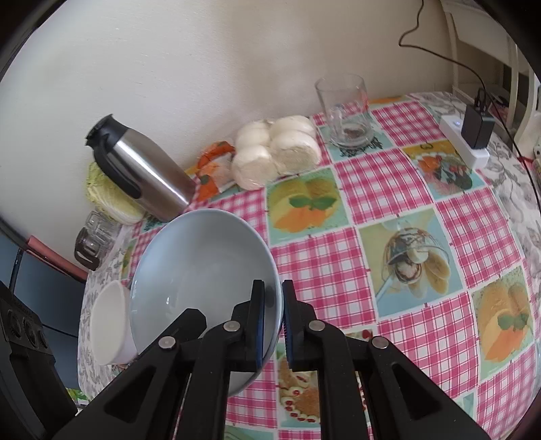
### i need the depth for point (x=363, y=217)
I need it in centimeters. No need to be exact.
25 centimeters

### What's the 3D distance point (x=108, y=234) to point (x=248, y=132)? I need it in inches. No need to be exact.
20 inches

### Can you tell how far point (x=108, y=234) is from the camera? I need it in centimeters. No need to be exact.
49 centimeters

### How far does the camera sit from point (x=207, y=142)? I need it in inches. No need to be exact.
20 inches

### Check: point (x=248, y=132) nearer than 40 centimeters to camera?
Yes

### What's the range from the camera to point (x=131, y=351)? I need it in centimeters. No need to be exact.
17 centimeters

